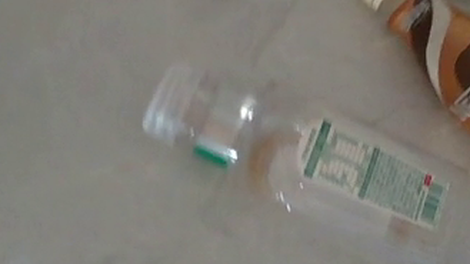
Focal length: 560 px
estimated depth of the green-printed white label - 10.4 inches.
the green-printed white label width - 1.0 inches.
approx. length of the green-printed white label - 3.0 inches.
